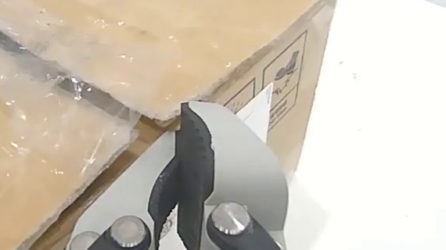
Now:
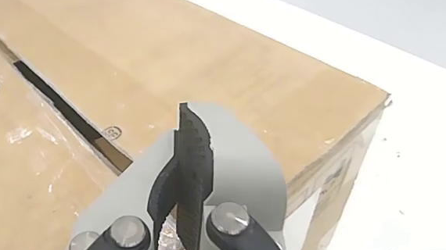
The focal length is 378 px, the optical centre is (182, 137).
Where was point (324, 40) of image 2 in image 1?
out of view
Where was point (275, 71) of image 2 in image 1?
out of view
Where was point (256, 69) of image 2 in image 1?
out of view
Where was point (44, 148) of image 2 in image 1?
out of view
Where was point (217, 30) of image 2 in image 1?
out of view
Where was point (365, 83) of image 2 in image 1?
out of view
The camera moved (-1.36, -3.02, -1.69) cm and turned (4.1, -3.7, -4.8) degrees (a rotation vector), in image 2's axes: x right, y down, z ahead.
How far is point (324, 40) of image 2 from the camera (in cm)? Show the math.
Match in image 1: out of view, so can't triangulate
Depth ~ 48.8 cm
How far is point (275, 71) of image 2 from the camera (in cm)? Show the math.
Match in image 1: out of view, so can't triangulate
Depth ~ 20.0 cm
